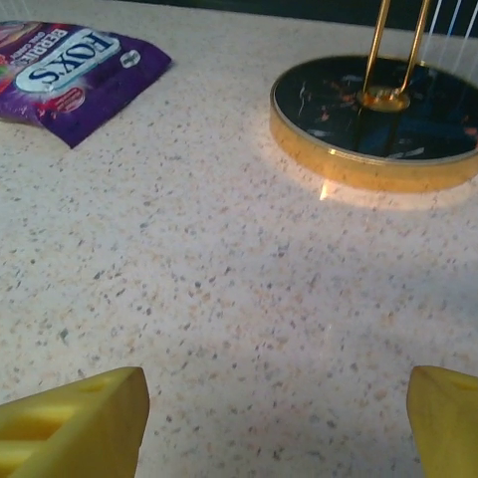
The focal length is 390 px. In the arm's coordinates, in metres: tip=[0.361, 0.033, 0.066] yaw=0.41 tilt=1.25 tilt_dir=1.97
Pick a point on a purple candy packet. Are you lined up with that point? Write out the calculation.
Purple candy packet: at (56, 64)
Where the gripper would land, going straight down: (269, 458)
Offset right in the image ≈ -0.152 m
Offset up in the image ≈ 0.236 m
Image right, in the arm's axes = (cos(yaw), sin(yaw)) = (cos(0.41), sin(0.41)) = (0.917, 0.399)
Image up, in the arm's axes = (-sin(yaw), cos(yaw)) = (-0.399, 0.917)
Move = offset right · image right + offset up · image up = -0.152 · (0.917, 0.399) + 0.236 · (-0.399, 0.917) = (-0.234, 0.156) m
Goal = tip + move = (0.361, 0.033) + (-0.234, 0.156) = (0.127, 0.189) m
Distance to move = √((-0.234)² + 0.156²) = 0.281 m
Lined up (within 0.02 m)? 0.281 ≥ 0.02, so no
